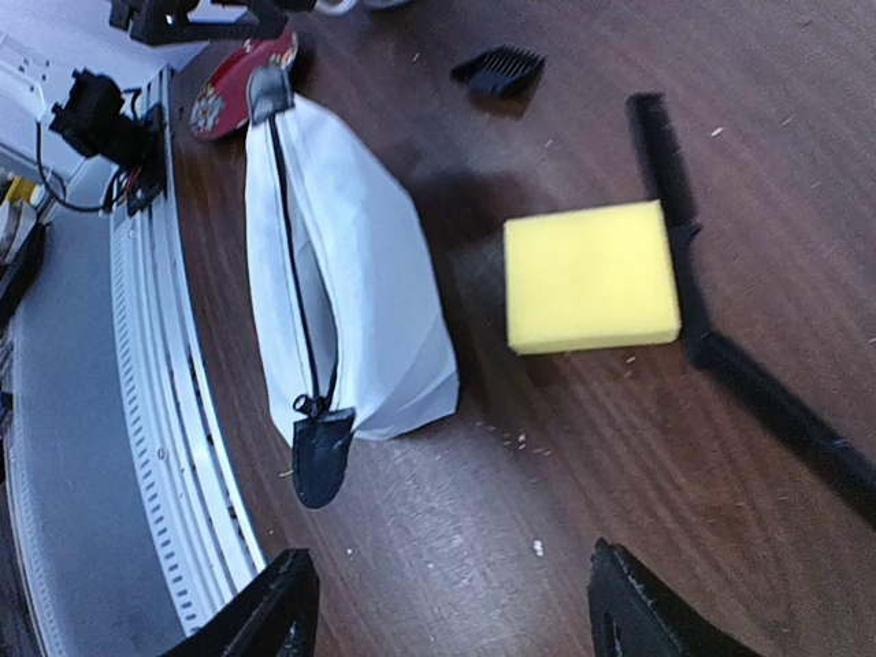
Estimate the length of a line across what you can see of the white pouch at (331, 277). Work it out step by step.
Physical size ≈ 9.5 cm
Opposite edges: (252, 297), (429, 253)
Size in the image = sqrt((429 - 252)^2 + (297 - 253)^2) = 182 px
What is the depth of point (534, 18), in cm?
32.2
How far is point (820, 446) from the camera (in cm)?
18.1
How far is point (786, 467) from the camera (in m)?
0.188
